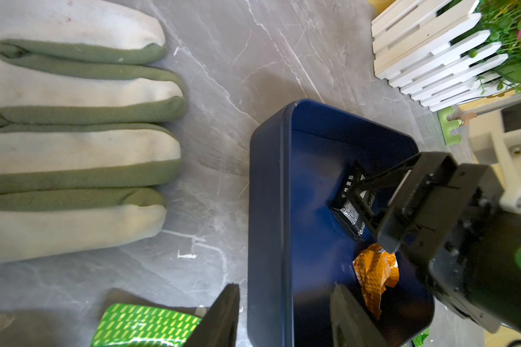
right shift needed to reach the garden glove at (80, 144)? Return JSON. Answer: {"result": false}
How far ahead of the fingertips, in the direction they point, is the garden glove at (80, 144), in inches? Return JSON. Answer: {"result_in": 2.1}
